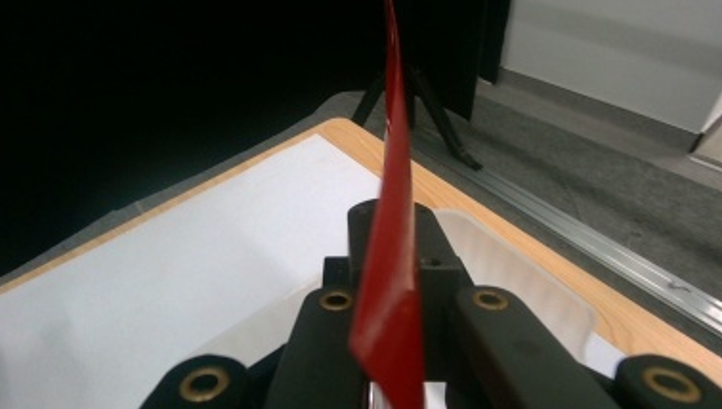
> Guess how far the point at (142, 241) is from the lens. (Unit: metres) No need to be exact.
0.44 metres
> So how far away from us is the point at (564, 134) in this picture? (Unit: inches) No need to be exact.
60 inches
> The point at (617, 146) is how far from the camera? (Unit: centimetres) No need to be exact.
145 centimetres
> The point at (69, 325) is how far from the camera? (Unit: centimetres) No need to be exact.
38 centimetres
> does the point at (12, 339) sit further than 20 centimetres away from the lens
yes
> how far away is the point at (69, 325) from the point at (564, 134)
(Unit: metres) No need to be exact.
1.57 metres
